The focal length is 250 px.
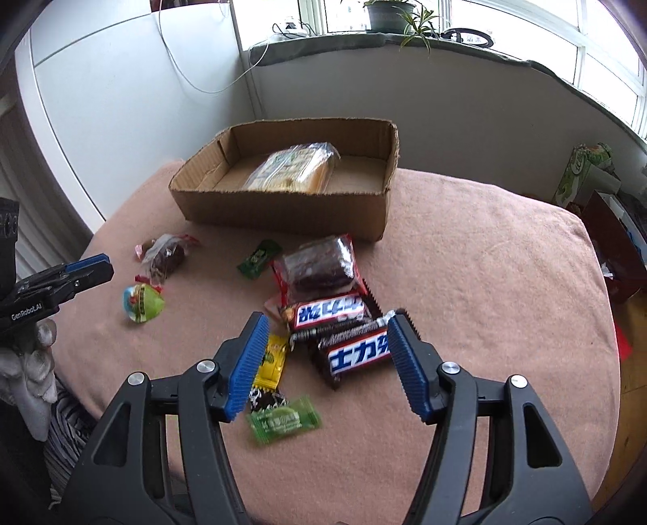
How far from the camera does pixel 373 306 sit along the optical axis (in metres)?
0.191

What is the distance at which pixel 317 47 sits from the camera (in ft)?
1.719

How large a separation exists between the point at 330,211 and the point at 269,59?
0.701m

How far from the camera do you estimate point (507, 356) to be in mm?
151

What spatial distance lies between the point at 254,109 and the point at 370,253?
776 mm

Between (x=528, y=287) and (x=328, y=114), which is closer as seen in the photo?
(x=528, y=287)

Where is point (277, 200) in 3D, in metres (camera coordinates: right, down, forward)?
(-0.043, -0.049, 0.217)

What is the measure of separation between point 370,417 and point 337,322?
0.074m

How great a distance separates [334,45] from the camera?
20.08 inches

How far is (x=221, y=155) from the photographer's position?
13.55 inches

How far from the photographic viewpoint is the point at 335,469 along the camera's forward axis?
0.394 ft

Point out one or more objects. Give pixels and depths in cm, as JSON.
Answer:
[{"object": "blue-and-white label", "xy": [356, 353], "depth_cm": 15.6}, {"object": "dark crinkled wrapper", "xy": [266, 397], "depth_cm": 15.1}, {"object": "desk", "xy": [464, 242], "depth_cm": 23.1}, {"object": "light green candy", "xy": [285, 420], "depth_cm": 14.0}, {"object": "open cardboard box", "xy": [282, 212], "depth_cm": 23.1}, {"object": "yellow sachet", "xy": [273, 359], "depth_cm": 16.6}]

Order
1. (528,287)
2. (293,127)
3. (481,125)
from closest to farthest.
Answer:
(528,287) < (293,127) < (481,125)

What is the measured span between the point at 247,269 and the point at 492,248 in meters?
0.255

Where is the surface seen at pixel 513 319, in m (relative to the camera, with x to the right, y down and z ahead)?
(0.167, 0.057, 0.170)

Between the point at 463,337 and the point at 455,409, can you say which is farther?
the point at 463,337

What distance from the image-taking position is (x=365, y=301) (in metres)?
0.192

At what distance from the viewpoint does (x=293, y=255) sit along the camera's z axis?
201 millimetres
